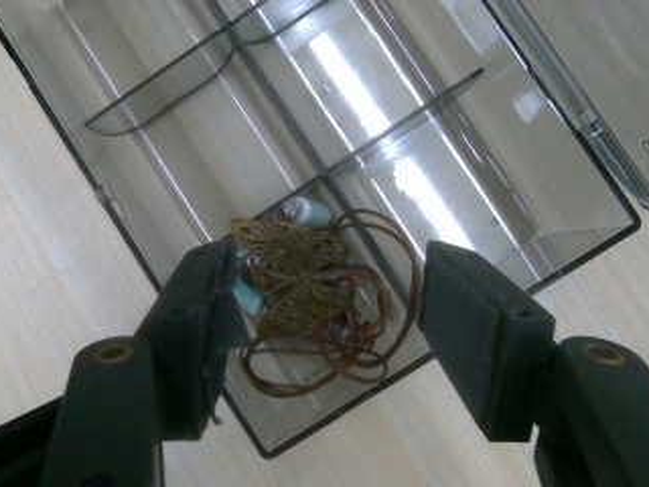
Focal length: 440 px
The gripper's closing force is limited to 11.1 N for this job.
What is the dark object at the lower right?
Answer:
A gripper finger
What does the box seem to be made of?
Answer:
It seems to be made of clear plastic.
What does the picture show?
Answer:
A dark two-fingered gripper is positioned over a clear divided box holding a necklace with a bronze-coloured filigree pendant, brown cord and pale blue beads.
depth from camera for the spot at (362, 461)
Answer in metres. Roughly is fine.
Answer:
0.17 m
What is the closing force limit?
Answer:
The closing force limit is 11.1 N.
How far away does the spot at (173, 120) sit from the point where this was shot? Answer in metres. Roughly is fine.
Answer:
0.17 m
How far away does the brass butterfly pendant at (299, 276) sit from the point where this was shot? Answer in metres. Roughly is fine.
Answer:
0.15 m
